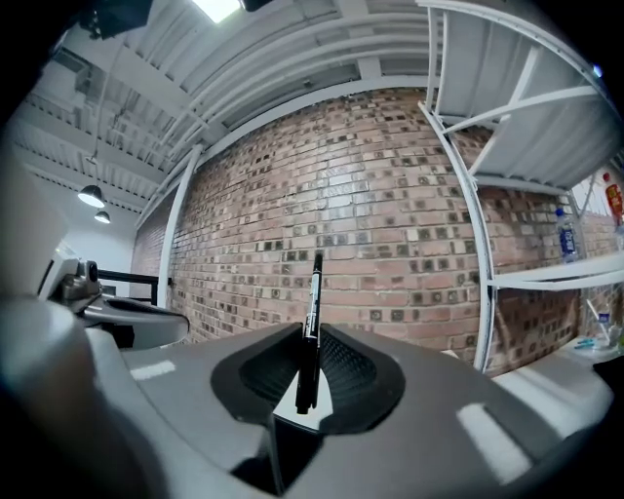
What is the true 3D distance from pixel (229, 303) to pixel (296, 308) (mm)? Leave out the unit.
454

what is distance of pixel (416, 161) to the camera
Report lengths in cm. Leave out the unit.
55

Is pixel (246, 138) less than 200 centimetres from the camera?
yep

